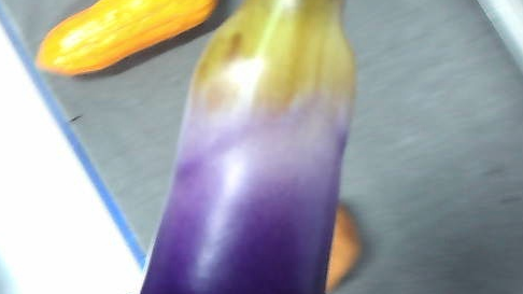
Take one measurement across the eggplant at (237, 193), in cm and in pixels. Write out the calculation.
Actual size ≈ 3.5 cm
Edges: (171, 185), (336, 205)
Size in the image = √((336 − 171)² + (205 − 185)²) = 166 px
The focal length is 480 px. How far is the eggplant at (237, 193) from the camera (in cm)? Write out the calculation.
Depth = focal length × actual size ÷ size in the image = 480 × 3.5 ÷ 166 = 10.1 cm
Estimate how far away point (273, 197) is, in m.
0.096
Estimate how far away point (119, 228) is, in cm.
36.6
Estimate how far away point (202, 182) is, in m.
0.099
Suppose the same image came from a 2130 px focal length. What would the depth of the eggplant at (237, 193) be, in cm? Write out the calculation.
Depth = focal length × actual size ÷ size in the image = 2130 × 3.5 ÷ 166 = 44.9 cm
